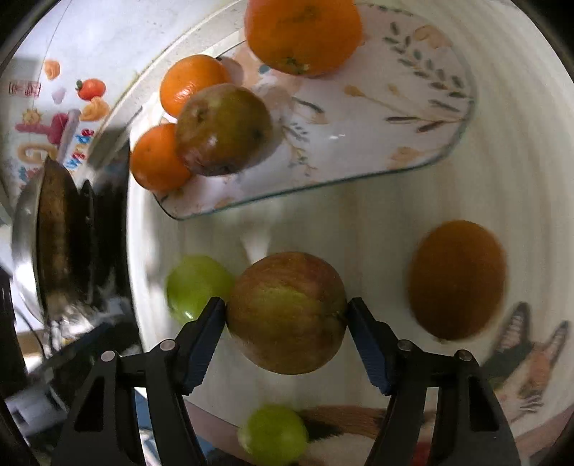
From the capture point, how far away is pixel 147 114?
254 mm

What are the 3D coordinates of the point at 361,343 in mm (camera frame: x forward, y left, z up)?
(85, -33, -43)

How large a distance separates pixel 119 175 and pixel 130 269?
16.5cm

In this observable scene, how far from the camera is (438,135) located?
84 mm

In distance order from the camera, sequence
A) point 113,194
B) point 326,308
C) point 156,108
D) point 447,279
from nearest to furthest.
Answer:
point 447,279, point 326,308, point 156,108, point 113,194

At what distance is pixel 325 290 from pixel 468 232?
2.67 inches

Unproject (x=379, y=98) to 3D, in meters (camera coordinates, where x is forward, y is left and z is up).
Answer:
(0.109, -0.060, 0.092)

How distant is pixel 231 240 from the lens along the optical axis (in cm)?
17.1

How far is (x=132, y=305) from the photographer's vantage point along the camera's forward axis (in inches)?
10.52

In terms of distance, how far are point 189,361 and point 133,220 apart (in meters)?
0.276

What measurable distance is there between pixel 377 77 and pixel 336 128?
5.1cm

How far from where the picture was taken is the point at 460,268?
0.065 metres

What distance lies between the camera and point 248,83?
155mm

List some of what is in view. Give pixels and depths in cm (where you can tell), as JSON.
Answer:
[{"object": "patterned plate", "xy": [413, 118], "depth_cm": 9.9}, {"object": "green fruit", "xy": [196, 283], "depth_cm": 13.6}, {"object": "dark orange fruit", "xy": [457, 280], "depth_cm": 6.5}, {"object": "brownish apple", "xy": [222, 129], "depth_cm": 10.1}, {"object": "striped tabletop", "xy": [520, 151]}, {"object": "red-green apple", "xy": [287, 312], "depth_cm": 8.5}]

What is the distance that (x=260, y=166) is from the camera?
149mm

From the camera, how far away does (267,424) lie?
122 mm

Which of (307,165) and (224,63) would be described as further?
(224,63)

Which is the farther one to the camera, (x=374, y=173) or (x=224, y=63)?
(x=224, y=63)
